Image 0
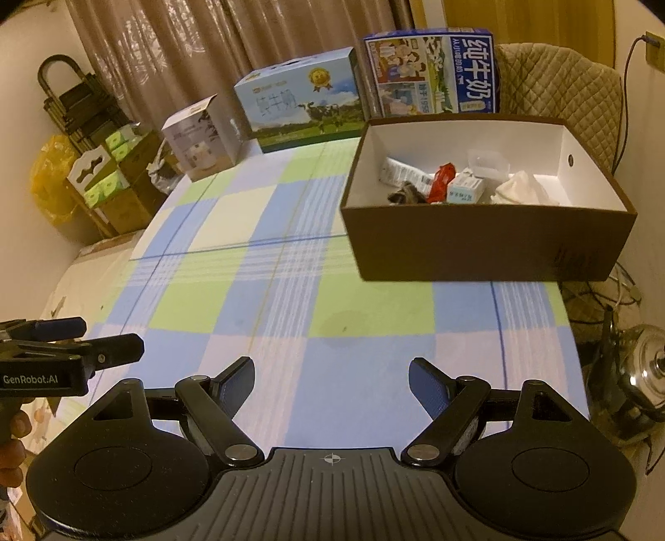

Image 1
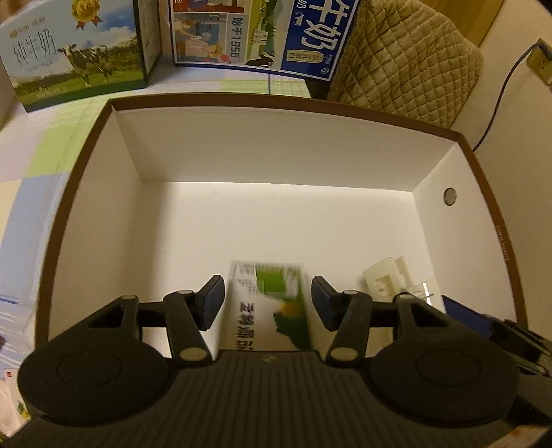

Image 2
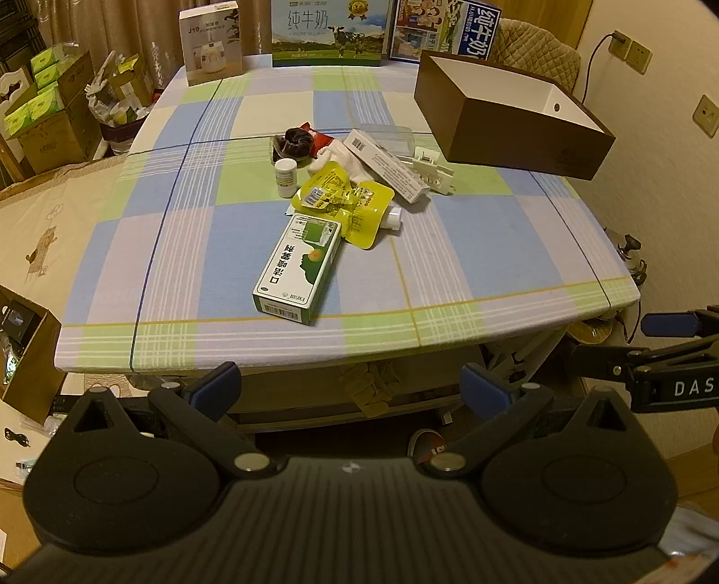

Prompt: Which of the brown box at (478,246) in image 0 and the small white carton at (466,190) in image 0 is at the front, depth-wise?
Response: the brown box

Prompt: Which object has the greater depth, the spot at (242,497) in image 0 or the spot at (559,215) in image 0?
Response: the spot at (559,215) in image 0

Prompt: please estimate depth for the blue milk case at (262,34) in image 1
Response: around 31.8 centimetres

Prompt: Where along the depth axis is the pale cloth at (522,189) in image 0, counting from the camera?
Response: around 36.5 centimetres

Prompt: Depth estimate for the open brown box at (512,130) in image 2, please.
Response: around 44.4 centimetres

